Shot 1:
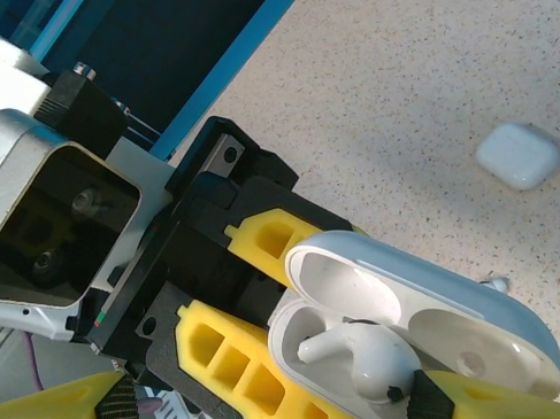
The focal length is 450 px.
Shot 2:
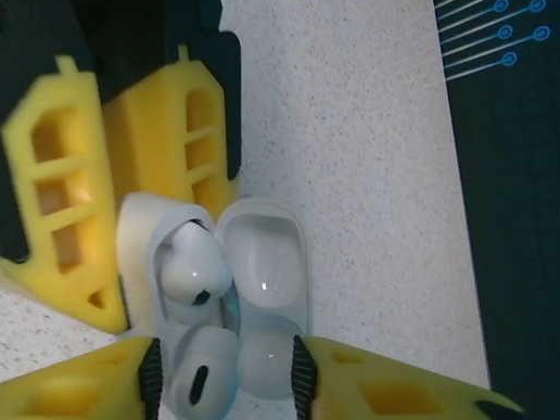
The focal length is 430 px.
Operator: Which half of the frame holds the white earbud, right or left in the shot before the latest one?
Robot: right
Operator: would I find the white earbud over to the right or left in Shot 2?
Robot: left
